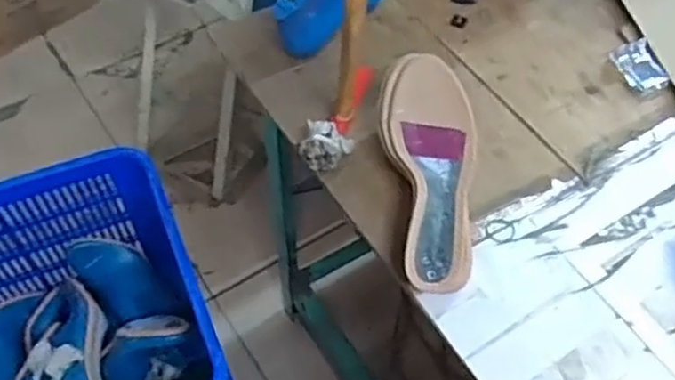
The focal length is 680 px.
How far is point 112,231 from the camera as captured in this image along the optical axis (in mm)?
1137

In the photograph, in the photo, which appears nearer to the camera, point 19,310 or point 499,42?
point 499,42

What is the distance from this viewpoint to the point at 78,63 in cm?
203.5

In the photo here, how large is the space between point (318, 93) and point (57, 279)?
56.9 cm

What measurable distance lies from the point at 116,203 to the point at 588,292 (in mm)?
760

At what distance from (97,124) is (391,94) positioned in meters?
1.355

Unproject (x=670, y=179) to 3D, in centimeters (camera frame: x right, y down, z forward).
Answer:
(38.9, -1.2, 78.3)

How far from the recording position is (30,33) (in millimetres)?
2069

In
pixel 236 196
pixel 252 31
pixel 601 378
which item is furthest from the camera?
pixel 236 196

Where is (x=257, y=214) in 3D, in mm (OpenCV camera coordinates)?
(-203, 64, 1748)

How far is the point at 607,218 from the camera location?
2.435ft

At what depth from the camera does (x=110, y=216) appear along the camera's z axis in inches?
44.61

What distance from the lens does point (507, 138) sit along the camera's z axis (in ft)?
2.652

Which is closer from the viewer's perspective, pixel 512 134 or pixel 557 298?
pixel 557 298

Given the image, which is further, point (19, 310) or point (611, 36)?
point (19, 310)

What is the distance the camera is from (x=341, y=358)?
1.363 m

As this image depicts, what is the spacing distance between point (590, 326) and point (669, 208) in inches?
7.25

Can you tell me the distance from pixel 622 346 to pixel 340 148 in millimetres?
355

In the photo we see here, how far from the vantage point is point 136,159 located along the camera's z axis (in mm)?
989

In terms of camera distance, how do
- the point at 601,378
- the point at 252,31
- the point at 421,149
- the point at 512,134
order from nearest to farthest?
the point at 601,378 < the point at 421,149 < the point at 512,134 < the point at 252,31

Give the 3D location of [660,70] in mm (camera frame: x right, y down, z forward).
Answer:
(415, -153, 863)

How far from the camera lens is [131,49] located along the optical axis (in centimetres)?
204.0

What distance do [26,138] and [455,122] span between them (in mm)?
1489
